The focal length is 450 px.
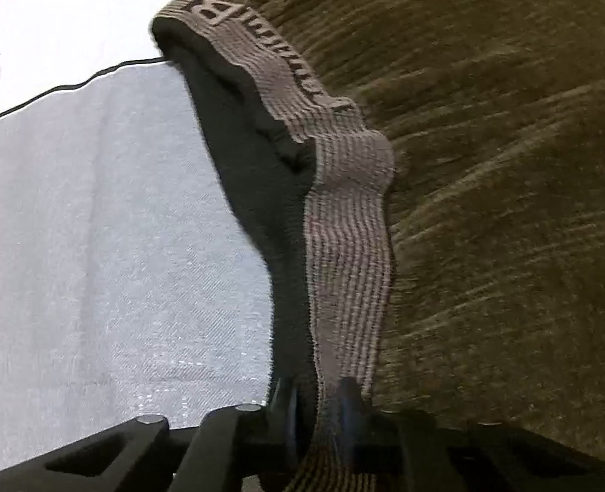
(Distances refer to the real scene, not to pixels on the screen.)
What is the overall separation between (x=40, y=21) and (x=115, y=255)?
280 millimetres

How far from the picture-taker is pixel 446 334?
14.7 centimetres

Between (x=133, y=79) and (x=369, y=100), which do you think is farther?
(x=133, y=79)

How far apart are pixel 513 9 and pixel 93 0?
332 millimetres

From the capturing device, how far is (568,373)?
0.133 meters

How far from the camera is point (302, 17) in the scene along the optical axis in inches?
8.08

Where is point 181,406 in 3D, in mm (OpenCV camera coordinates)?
(-57, 74, 194)

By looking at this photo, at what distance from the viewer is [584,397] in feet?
0.425

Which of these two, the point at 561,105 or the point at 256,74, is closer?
the point at 561,105

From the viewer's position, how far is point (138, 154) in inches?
9.81

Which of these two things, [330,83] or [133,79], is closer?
[330,83]

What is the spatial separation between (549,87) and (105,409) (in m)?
0.261

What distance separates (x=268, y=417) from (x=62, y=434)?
16.3 centimetres

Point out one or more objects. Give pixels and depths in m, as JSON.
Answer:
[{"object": "pale grey bed sheet", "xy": [30, 250], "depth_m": 0.241}]

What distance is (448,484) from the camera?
0.214ft

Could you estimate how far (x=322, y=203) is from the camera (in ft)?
0.551

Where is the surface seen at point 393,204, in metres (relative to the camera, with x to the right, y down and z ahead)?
(0.034, -0.016, 0.166)

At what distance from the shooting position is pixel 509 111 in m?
0.170
